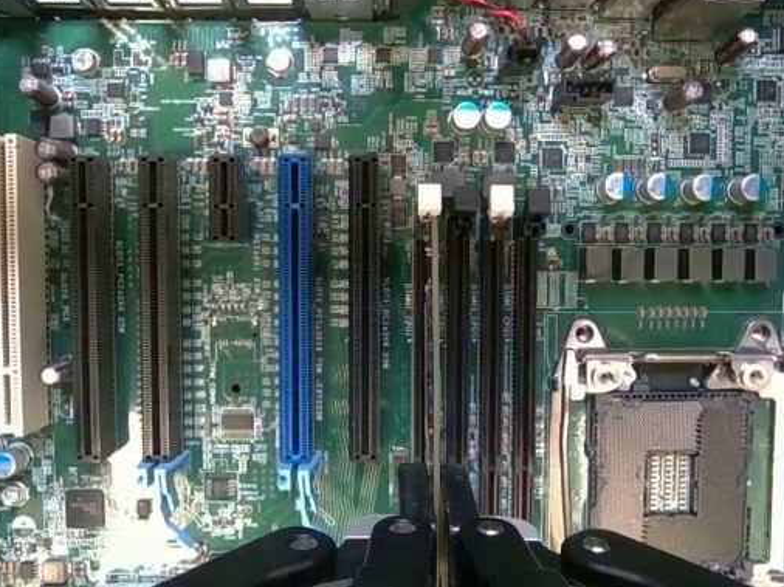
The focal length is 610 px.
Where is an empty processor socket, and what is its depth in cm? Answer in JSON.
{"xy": [674, 477], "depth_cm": 19.0}
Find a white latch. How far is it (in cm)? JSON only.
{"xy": [429, 200], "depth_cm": 16.9}
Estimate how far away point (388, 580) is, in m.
0.089
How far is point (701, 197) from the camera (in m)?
0.180
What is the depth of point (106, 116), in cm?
18.4
